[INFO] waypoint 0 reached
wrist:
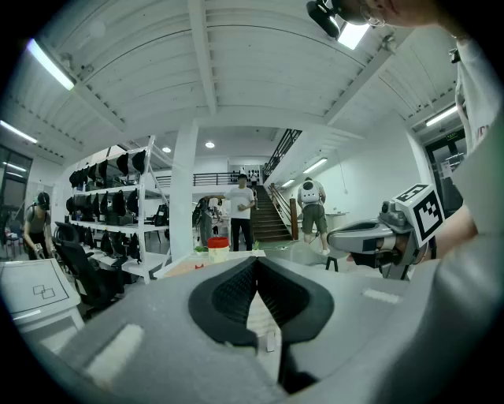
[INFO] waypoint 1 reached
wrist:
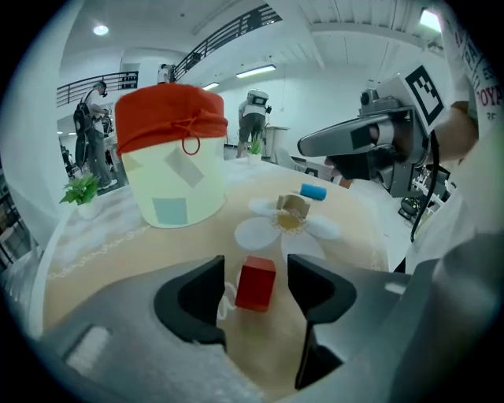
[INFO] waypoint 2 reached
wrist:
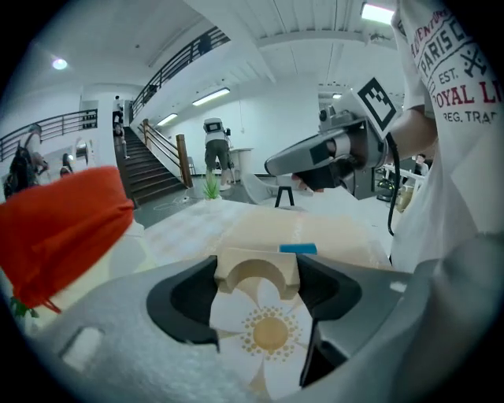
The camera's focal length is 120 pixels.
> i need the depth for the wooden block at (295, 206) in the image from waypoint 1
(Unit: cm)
23
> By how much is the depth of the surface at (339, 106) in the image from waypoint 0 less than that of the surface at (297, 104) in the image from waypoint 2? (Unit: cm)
87
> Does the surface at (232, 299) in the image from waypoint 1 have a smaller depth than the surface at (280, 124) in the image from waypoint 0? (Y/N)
Y.
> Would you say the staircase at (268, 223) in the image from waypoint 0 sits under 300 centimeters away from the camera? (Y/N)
N.
